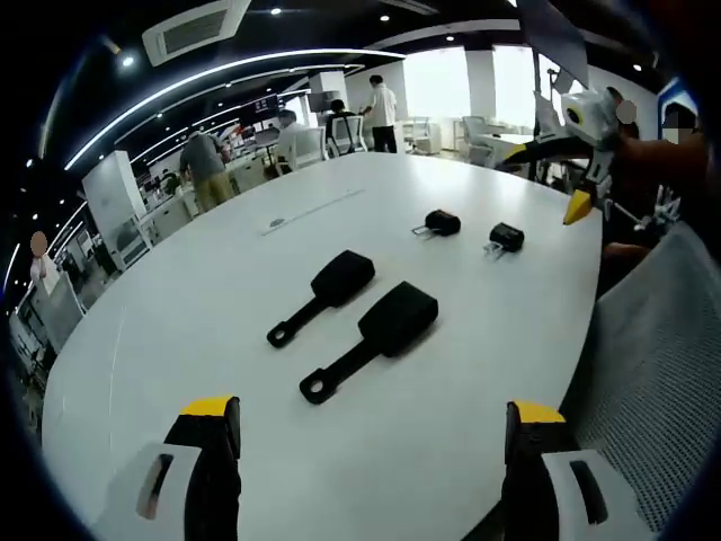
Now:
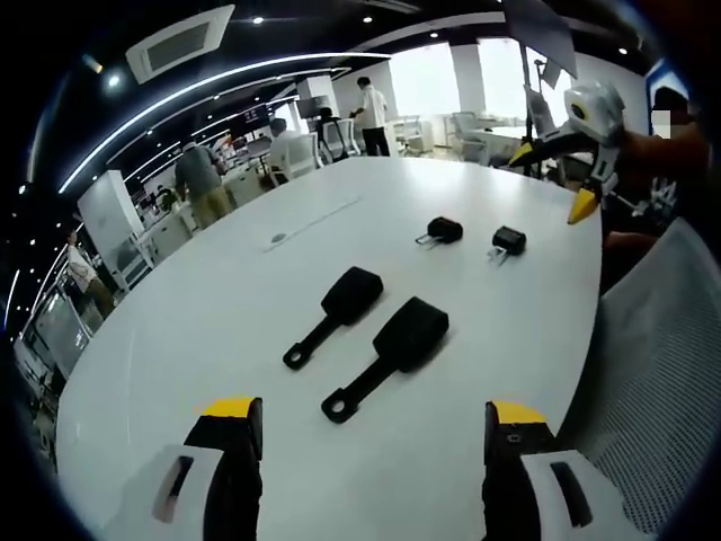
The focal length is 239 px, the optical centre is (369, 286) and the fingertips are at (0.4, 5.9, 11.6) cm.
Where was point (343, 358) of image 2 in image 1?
[326, 339]
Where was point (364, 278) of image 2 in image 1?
[356, 262]
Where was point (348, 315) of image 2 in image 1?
[337, 296]
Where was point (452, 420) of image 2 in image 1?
[436, 408]
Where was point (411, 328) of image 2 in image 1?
[398, 313]
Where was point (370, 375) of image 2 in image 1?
[352, 357]
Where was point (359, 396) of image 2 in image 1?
[340, 377]
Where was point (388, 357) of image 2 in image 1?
[372, 340]
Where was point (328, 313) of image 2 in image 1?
[316, 294]
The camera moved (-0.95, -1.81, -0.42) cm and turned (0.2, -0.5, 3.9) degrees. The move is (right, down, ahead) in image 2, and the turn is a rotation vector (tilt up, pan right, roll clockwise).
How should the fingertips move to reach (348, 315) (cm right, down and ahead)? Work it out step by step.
Same point in image 1: (337, 296)
Lens distortion: small
With the camera's turn undone = (337, 296) rotated by (-0.2, 0.5, -3.9) degrees = (340, 299)
Disparity in y = 299 - 315 = -16 px
Pixels from centre = 299 - 286 = 13 px
Depth = (focal length · move down - pixels from centre · move ahead) / disparity = (239 · (-1.81) - 13 · (-0.42)) / (-16) = (-432.59 - (-5.46)) / (-16) = -427.13 / (-16) = 26.7 cm
Right of the camera = (x - centre x) · depth / focal length = (348 - 369) · 26.7 / 239 = -2.3 cm
Down from the camera = (y - centre y) · depth / focal length = (315 - 286) · 26.7 / 239 = 3.2 cm
Offset = (right, down, depth) - fingertips = (-2.3, 3.2, 26.7) - (0.4, 5.9, 11.6) = (-2.7, -2.7, 15.1) cm
Between the fingers? no
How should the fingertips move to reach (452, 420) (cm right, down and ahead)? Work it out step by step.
Same point in image 1: (436, 408)
Lens distortion: too large to triangulate
Depth ≈ 17.5 cm
Right of the camera ≈ 7.1 cm
Down from the camera ≈ 11.6 cm
Offset = (right, down, depth) - fingertips = (7.1, 11.6, 17.5) - (0.4, 5.9, 11.6) = (6.7, 5.7, 5.9) cm
Between the fingers? no
